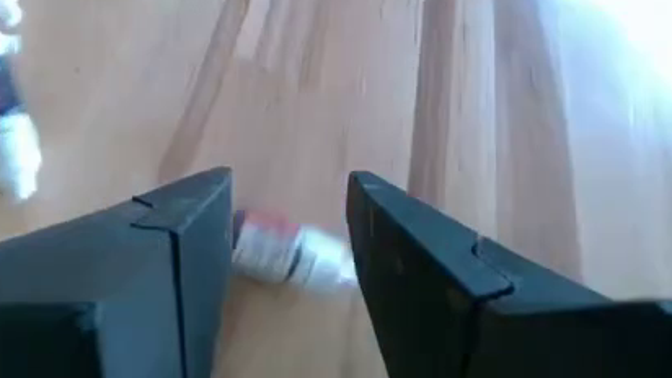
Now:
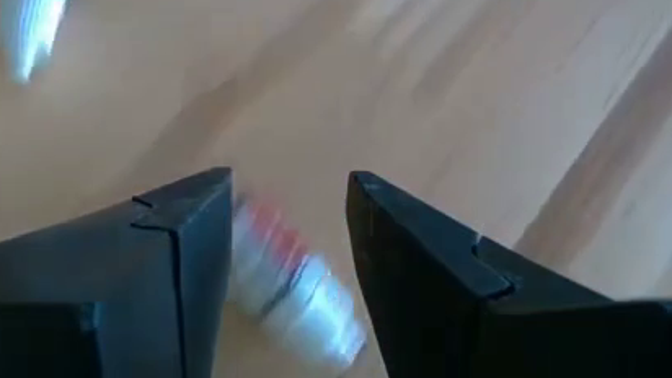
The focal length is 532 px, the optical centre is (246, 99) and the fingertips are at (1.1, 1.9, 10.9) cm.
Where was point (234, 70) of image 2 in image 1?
[173, 130]
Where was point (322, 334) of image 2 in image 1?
[332, 273]
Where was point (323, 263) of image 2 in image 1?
[320, 232]
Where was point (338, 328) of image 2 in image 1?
[346, 268]
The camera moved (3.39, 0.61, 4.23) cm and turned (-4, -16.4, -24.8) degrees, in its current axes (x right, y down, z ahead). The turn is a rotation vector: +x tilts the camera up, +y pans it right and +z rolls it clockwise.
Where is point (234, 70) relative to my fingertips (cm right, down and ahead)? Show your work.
In image 1: (173, 130)
Lens distortion: small
With the camera's turn undone = (173, 130) rotated by (4, 16.4, 24.8) degrees = (323, 93)
Disparity in x = 323 − 234 = 89 px
Pixels from centre = 323 − 246 = 77 px
Depth = (focal length × move right − pixels from centre × move ahead) / disparity = (532 × 3.39 − 77 × 4.23) / 89 = (1803.48 − 325.71) / 89 = 1477.77 / 89 = 16.6 cm
Right of the camera = (x − centre x) × depth / focal length = (234 − 246) × 16.6 / 532 = -0.4 cm
Down from the camera = (y − centre y) × depth / focal length = (70 − 99) × 16.6 / 532 = -0.9 cm
Offset = (right, down, depth) − fingertips = (-0.4, -0.9, 16.6) − (1.1, 1.9, 10.9) = (-1.5, -2.8, 5.7) cm
Between the fingers? no
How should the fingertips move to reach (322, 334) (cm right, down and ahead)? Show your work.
In image 1: (332, 273)
Lens distortion: small
With the camera's turn undone = (332, 273) rotated by (4, 16.4, 24.8) degrees = (411, 298)
Disparity in x = 411 − 322 = 89 px
Pixels from centre = 411 − 246 = 165 px
Depth = (focal length × move right − pixels from centre × move ahead) / disparity = (532 × 3.39 − 165 × 4.23) / 89 = (1803.48 − 697.95) / 89 = 1105.53 / 89 = 12.4 cm
Right of the camera = (x − centre x) × depth / focal length = (322 − 246) × 12.4 / 532 = 1.8 cm
Down from the camera = (y − centre y) × depth / focal length = (334 − 99) × 12.4 / 532 = 5.5 cm
Offset = (right, down, depth) − fingertips = (1.8, 5.5, 12.4) − (1.1, 1.9, 10.9) = (0.7, 3.6, 1.5) cm
Between the fingers? no
